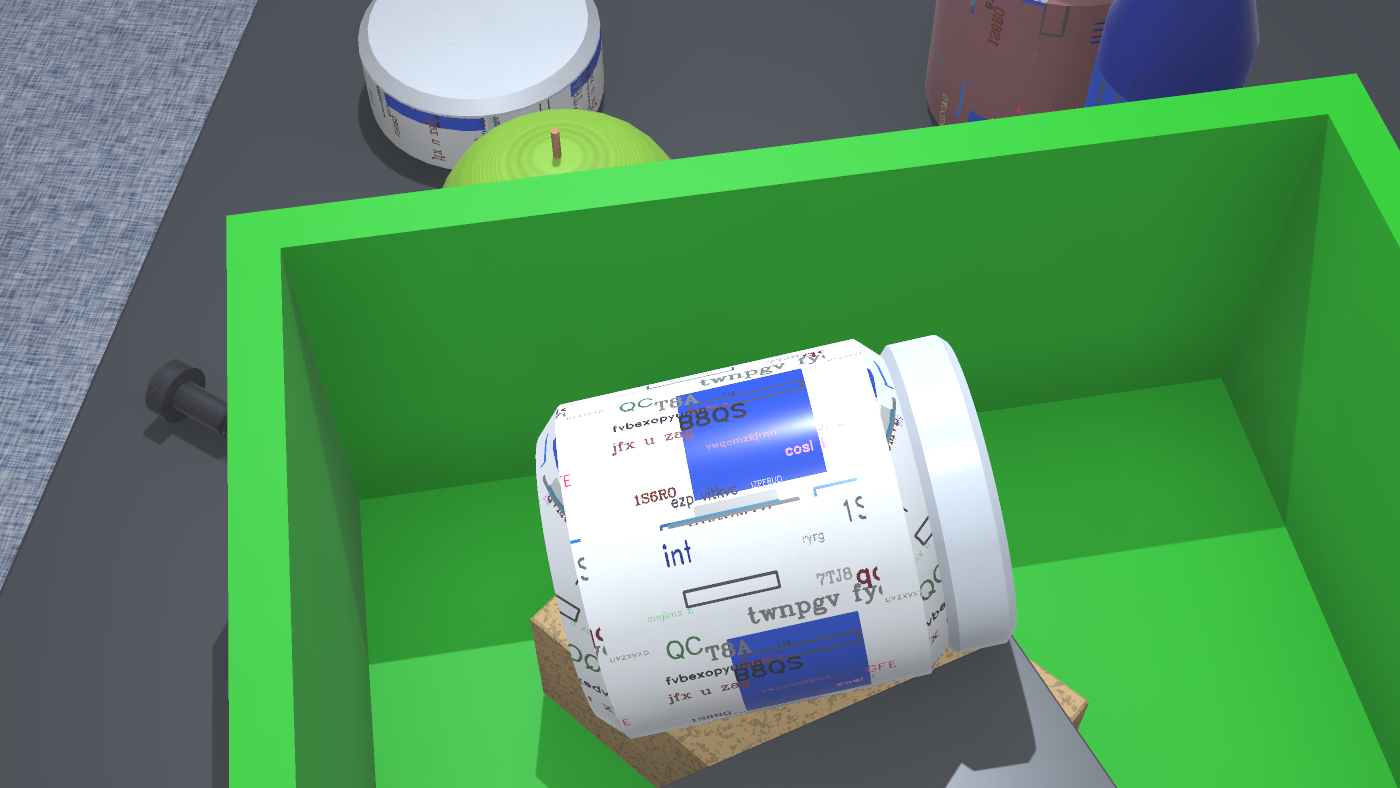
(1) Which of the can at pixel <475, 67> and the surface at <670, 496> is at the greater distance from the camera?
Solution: the can at pixel <475, 67>
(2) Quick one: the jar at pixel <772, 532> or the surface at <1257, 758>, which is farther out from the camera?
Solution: the surface at <1257, 758>
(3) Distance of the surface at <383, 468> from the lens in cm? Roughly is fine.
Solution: 51 cm
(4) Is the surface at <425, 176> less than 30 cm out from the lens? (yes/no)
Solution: no
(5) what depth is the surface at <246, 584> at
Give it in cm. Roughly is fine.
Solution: 37 cm
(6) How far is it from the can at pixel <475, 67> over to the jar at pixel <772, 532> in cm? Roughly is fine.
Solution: 29 cm
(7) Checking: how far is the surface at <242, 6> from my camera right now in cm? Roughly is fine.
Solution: 180 cm
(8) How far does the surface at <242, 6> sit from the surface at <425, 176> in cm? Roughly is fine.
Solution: 130 cm
